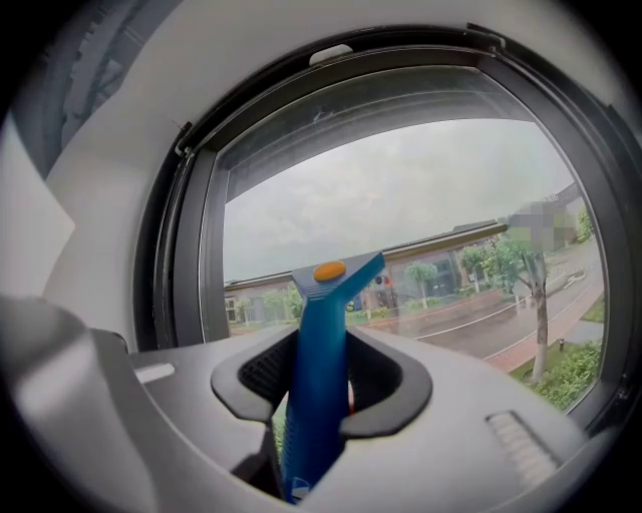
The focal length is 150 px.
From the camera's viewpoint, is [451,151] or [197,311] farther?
[197,311]

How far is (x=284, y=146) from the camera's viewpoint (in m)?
0.26

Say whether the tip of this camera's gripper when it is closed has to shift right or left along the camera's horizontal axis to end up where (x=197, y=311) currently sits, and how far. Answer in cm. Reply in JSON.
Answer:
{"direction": "left", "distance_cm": 23.5}

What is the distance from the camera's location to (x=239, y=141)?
31.2cm

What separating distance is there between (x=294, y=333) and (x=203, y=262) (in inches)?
11.75

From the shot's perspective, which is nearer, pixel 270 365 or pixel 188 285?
pixel 270 365

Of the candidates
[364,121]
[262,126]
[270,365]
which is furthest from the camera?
[262,126]

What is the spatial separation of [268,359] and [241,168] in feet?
1.24

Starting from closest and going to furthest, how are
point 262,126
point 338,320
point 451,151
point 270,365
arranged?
point 270,365 → point 338,320 → point 451,151 → point 262,126

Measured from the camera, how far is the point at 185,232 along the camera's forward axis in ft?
0.78

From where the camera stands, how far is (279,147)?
0.27 m

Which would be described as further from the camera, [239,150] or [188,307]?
[239,150]

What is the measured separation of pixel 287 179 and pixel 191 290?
27.2 cm

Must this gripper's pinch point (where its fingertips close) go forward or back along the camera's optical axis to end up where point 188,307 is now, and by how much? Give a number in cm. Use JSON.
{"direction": "forward", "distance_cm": 10.5}

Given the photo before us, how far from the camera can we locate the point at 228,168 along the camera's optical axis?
1.032 ft

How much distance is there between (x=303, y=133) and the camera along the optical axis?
0.817 feet

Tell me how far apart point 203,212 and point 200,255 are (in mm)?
102

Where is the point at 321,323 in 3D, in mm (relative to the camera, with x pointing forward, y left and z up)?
(85, 2, -41)

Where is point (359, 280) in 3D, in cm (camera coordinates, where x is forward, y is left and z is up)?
(10.5, -2.4, -1.9)

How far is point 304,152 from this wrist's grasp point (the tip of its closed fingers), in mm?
272

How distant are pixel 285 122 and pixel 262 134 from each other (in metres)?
0.06

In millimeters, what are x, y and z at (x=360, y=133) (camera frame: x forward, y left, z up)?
(208, -59, 197)

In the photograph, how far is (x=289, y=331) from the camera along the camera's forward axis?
0.09 metres

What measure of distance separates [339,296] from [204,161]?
18.18 inches

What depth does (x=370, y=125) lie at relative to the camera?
0.20m

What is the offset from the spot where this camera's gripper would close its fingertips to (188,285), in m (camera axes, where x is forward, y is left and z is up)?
(0.117, 0.249, -0.006)

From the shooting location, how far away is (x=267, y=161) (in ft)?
0.89
